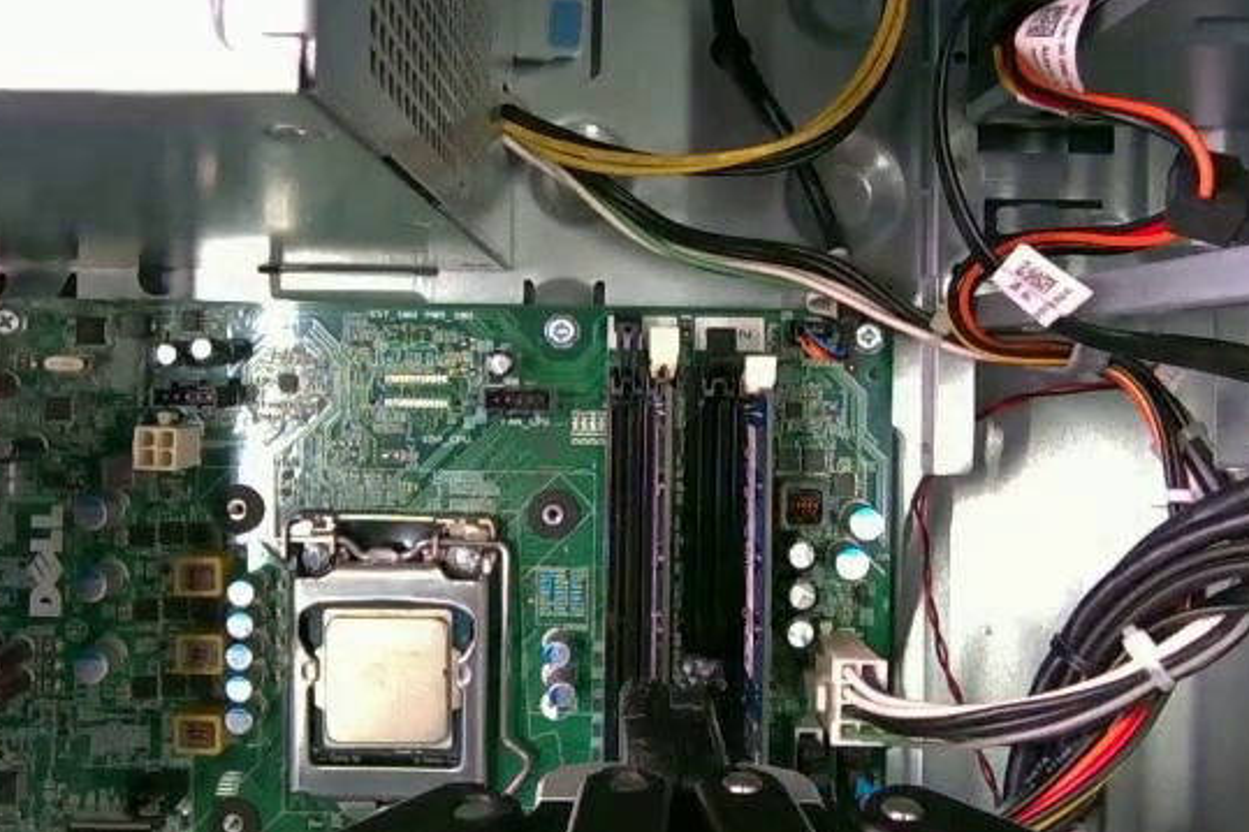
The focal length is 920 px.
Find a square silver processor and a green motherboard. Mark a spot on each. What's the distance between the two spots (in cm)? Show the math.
Square silver processor: at (385, 689), depth ≈ 21.2 cm
Green motherboard: at (117, 504), depth ≈ 21.6 cm
Offset across the image ≈ 7.7 cm
Depth offset = 21.6 - 21.2 = 0.4 cm
Distance = sqrt(offset across the image^2 + depth offset^2) = sqrt(7.7^2 + 0.4^2) = 7.7 cm
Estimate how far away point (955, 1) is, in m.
0.223
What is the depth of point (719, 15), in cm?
22.7
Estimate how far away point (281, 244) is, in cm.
18.5
